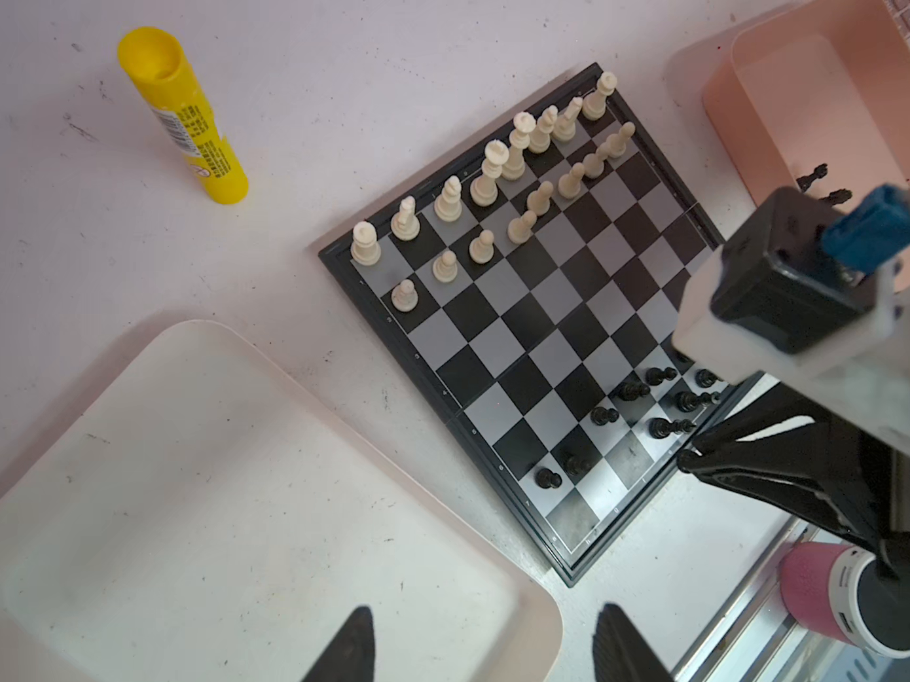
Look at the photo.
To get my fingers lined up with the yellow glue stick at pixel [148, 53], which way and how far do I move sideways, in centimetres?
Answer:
14.1 cm to the left
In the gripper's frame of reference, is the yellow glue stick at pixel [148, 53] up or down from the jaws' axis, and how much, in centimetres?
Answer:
12.3 cm up
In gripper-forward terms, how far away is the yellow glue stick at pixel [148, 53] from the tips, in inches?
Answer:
~6.7 in
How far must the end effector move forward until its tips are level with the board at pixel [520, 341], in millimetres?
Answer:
~208 mm
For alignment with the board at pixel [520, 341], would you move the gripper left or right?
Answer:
right
